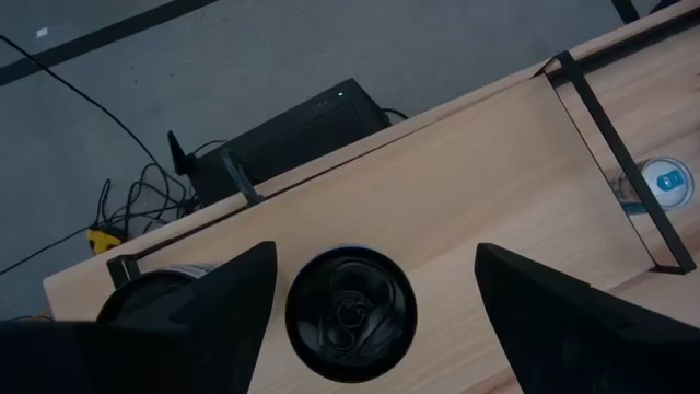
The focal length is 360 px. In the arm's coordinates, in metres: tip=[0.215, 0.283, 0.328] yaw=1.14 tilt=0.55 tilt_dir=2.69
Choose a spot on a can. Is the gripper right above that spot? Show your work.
Can: pixel (667, 174)
Spot straight below the gripper: (376, 265)
Offset right in the image: about 0.290 m
Offset up in the image: about 0.087 m
Image right, in the arm's axes = (cos(yaw), sin(yaw)) = (cos(1.14), sin(1.14)) = (0.418, 0.909)
Image up, in the arm's axes = (-sin(yaw), cos(yaw)) = (-0.909, 0.418)
Move = offset right * image right + offset up * image up = 0.290 * (0.418, 0.909) + 0.087 * (-0.909, 0.418) = (0.042, 0.300) m
New position = tip + move = (0.215, 0.283) + (0.042, 0.300) = (0.257, 0.583) m
Distance to move = sqrt(0.042^2 + 0.300^2) = 0.303 m
Lined up (within 0.02 m)? 0.303 >= 0.02, so no
